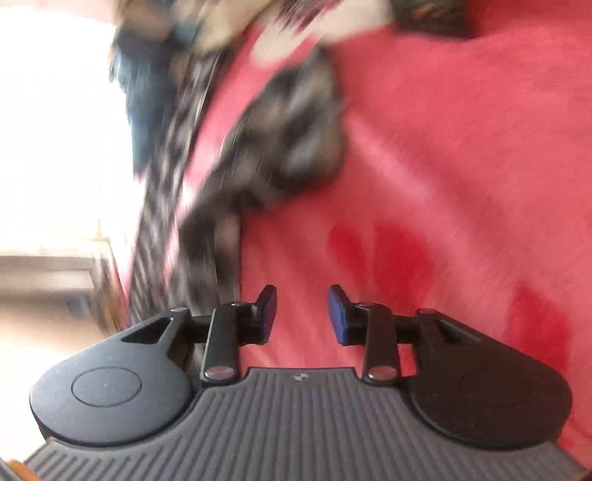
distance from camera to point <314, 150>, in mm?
184 mm

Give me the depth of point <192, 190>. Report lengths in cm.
34 cm

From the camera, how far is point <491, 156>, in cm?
10 cm

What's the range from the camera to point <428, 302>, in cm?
12 cm

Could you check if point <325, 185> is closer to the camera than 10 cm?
No

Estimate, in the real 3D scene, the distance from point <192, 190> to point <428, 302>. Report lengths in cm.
31 cm

